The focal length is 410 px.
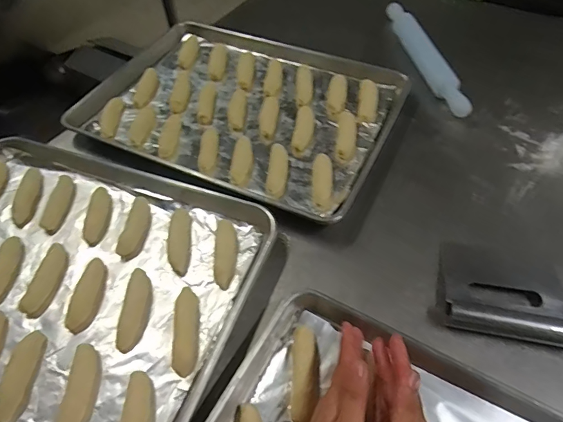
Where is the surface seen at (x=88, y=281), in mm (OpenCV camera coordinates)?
(-218, 80, 462)

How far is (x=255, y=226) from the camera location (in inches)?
19.89

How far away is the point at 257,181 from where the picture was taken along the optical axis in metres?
0.548

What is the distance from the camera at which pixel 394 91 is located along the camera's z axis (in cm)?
65.0

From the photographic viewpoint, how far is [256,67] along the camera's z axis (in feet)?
2.297

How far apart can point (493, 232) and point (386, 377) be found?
0.249 m

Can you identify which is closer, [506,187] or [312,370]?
[312,370]

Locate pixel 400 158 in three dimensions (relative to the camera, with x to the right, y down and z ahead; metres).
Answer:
(0.166, -0.074, 0.573)

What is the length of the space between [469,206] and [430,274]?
0.118m

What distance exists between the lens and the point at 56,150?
58.6cm

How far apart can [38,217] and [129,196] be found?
0.372ft

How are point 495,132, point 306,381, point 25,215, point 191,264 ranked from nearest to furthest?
point 306,381
point 191,264
point 25,215
point 495,132

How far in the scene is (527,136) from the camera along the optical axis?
586 mm

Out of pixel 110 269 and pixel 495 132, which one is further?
pixel 495 132

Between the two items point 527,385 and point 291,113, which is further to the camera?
point 291,113

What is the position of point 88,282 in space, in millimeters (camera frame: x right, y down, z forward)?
(-218, 80, 462)

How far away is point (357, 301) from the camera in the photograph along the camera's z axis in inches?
17.22

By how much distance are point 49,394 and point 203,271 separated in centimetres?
18.9

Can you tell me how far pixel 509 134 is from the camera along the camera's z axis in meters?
0.592

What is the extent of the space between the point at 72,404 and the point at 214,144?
1.186ft

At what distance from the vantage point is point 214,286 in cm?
46.2

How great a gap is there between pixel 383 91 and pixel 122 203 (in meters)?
0.428

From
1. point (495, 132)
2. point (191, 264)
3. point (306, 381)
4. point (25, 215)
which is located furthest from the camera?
point (495, 132)
